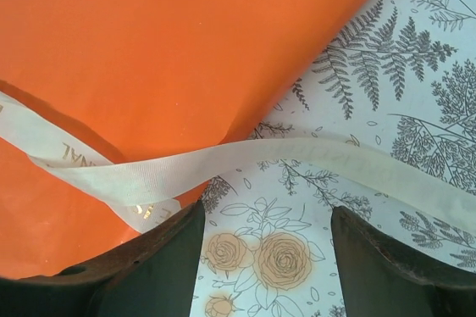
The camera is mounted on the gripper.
Would the gripper still be short of the orange paper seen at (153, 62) after advancing 21 centimetres in the direction it points? Answer yes or no.
Answer:
No.
Is the gripper pointing at the sheer cream-white fabric ribbon tightly enough, meaning within 3 centimetres? Answer yes or no.
Answer:
No.
How far must I translate sideways so my jaws align with the orange paper? Measure in centimeters. No need to be exact. Say it as you would aloud.
Answer:
Left by seven centimetres.
Along the tool's pointing axis, how far past the tip is the sheer cream-white fabric ribbon? Measure in centimeters. No need to be exact. Say it as you would aloud.
Answer:
Three centimetres.
